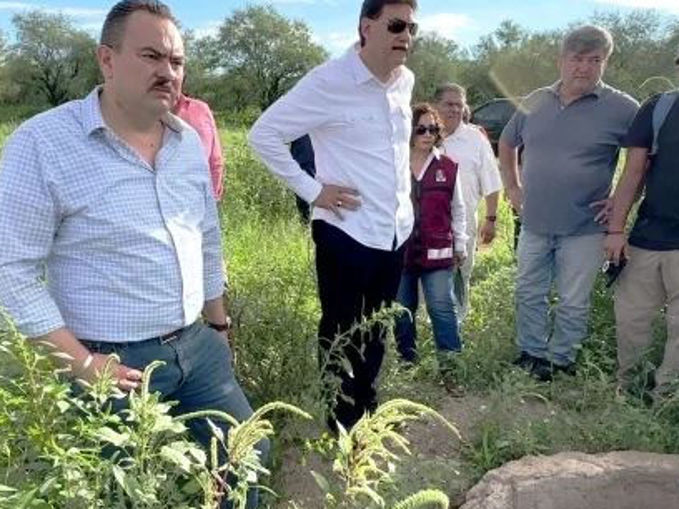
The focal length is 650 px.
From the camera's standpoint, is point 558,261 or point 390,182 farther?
point 558,261

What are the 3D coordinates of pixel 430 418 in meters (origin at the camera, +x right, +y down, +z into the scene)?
(0.45, 0.82, 3.25)

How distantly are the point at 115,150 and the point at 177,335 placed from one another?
0.58 m

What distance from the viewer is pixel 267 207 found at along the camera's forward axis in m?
8.65

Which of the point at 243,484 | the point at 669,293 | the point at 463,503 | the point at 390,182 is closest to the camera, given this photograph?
the point at 243,484

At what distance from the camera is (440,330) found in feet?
13.2

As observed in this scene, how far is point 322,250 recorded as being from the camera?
294cm

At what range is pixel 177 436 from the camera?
185cm

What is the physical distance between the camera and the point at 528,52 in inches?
1659

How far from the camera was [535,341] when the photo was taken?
395cm

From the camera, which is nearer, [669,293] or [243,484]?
[243,484]

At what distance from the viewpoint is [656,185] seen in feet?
10.8

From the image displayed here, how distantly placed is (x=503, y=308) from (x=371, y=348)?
1.80 metres

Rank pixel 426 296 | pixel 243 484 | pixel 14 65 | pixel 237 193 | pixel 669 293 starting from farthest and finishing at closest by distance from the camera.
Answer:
pixel 14 65 > pixel 237 193 > pixel 426 296 > pixel 669 293 > pixel 243 484

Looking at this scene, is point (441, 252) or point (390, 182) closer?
point (390, 182)

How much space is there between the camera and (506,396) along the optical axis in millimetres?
2855

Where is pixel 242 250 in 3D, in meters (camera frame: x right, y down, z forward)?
(-0.82, -0.04, 5.46)

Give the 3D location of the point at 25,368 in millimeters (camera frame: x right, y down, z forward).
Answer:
(-630, 229, 1295)

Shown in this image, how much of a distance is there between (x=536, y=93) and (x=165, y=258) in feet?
8.89

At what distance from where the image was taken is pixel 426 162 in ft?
13.2

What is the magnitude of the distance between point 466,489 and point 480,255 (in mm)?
4477

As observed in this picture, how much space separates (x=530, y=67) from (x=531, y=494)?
134 ft

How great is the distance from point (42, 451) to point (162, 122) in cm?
107
